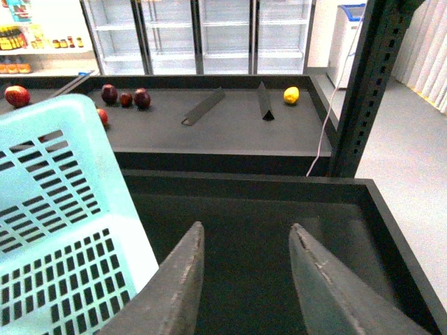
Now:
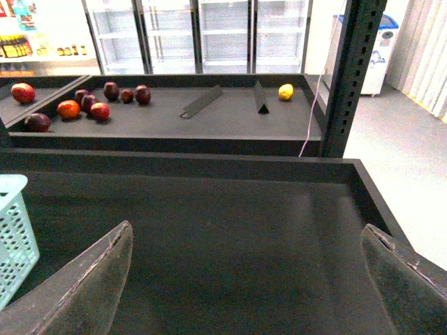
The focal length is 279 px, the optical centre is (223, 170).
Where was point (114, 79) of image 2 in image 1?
[112, 79]
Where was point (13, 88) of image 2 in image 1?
[7, 91]
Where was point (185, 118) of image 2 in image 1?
[187, 126]
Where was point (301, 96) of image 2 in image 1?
[307, 99]
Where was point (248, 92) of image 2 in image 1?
[252, 94]
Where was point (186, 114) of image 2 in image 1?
[187, 120]
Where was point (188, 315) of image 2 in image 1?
out of view
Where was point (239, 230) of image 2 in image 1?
[247, 260]
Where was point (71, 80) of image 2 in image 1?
[68, 81]
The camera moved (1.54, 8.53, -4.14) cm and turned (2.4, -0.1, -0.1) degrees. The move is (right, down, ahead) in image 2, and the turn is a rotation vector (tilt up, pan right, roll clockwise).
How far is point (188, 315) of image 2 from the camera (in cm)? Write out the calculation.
Same point in image 1: out of view, so can't triangulate
Depth by eye ≈ 48.2 cm
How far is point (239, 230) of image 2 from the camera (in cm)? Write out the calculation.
Same point in image 1: (247, 260)
Lens distortion: small
Corrected for the turn = (247, 260) rotated by (-2.4, 0.1, 0.1) degrees = (248, 273)
Shift in y = 273 − 230 = 43 px
Pixels from centre = 273 − 170 = 103 px
Depth = (focal length × move down − pixels from centre × move ahead) ÷ shift = (279 × 8.53 − 103 × (-4.14)) ÷ 43 = (2379.87 − (-426.42)) ÷ 43 = 2806.29 ÷ 43 = 65.3 cm
